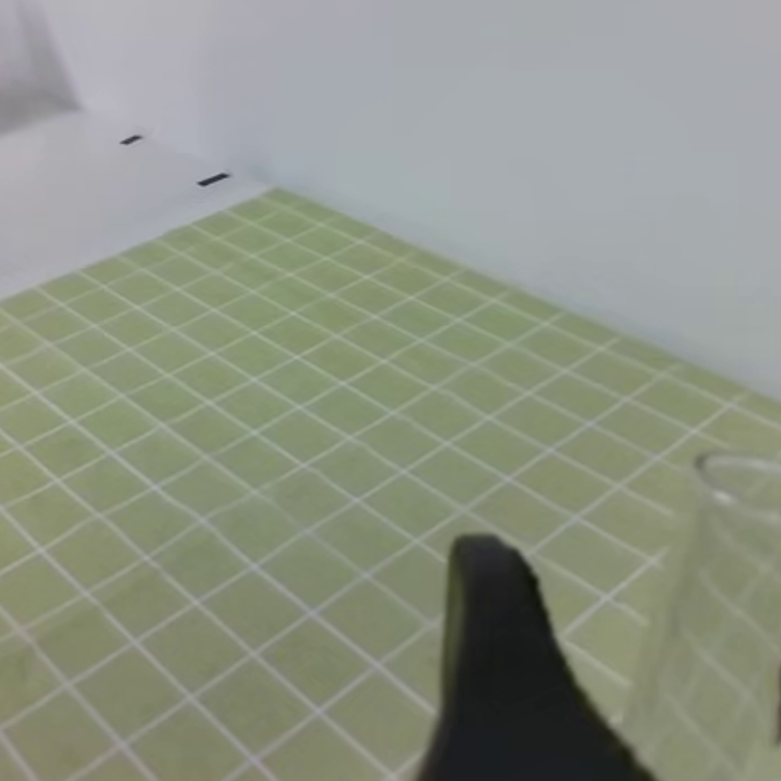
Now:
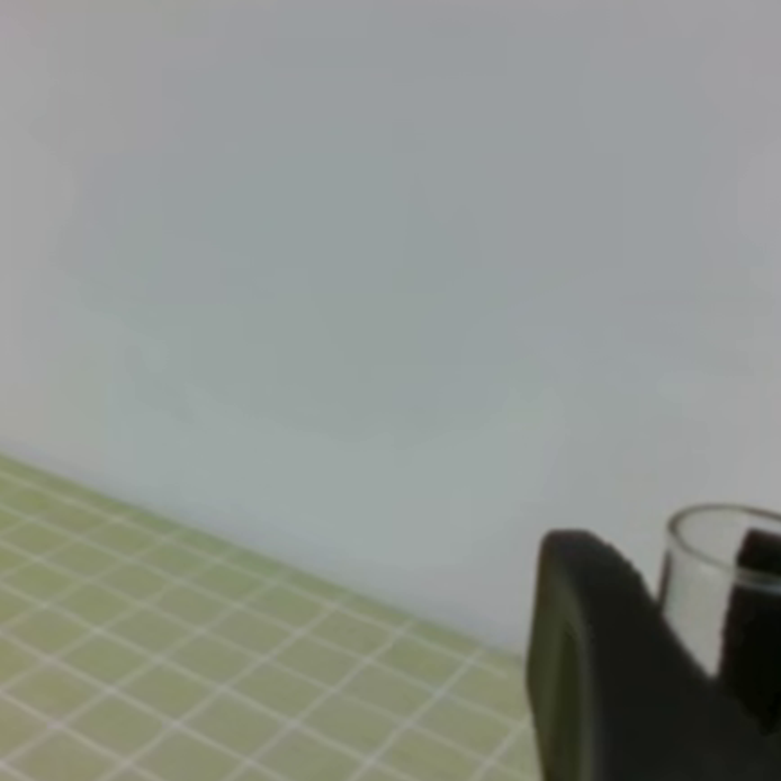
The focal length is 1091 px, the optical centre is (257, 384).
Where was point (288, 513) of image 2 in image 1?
[680, 304]
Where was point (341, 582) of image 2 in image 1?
[733, 376]
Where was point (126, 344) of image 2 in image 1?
[511, 123]
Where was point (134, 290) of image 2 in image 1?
[523, 66]
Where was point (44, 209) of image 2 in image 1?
out of view
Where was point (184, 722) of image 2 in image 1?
[580, 514]
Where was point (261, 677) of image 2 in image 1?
[654, 474]
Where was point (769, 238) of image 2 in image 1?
out of view
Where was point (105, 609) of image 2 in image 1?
[491, 394]
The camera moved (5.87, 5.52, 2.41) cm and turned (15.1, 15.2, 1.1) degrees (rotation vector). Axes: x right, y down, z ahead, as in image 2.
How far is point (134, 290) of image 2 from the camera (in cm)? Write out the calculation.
In image 1: (523, 66)
Lens distortion: small
Without the rotation = (523, 66) rotated by (-15.1, -15.2, -1.1) degrees = (219, 366)
Parallax in x = 219 − 134 = 85 px
Pixels from centre = 219 − 257 = -38 px
Depth = (focal length × move right − pixels from centre × move ahead) ÷ parallax = (1091 × 5.87 − (-38) × 2.41) ÷ 85 = (6404.17 − (-91.58)) ÷ 85 = 6495.75 ÷ 85 = 76.4 cm
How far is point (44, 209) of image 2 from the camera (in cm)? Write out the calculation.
In image 1: out of view, so can't triangulate
Depth by eye ≈ 80.6 cm
